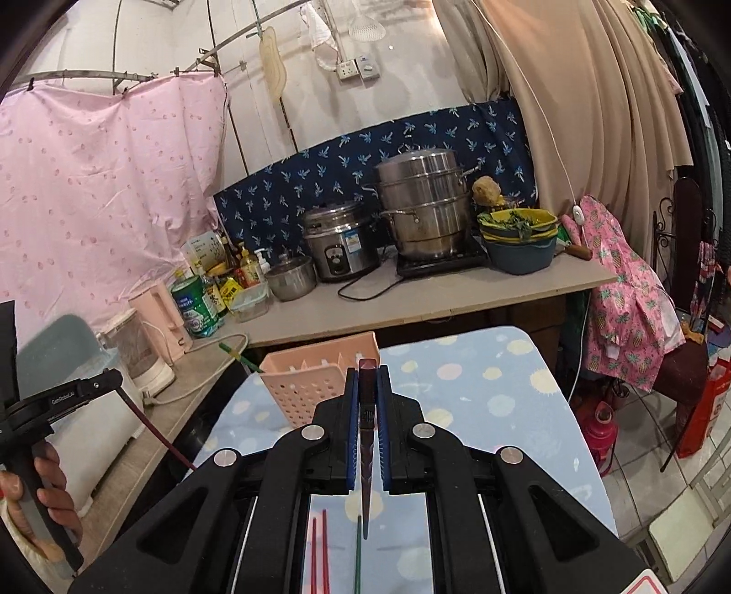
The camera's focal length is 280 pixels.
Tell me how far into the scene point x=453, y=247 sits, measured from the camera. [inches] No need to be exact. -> 32 in
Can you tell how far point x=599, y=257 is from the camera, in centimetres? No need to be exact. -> 65 cm
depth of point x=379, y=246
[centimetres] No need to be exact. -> 124 cm
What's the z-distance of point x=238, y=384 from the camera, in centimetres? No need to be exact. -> 78 cm
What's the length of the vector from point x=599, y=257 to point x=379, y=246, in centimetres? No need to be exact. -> 90 cm
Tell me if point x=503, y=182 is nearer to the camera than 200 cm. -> Yes
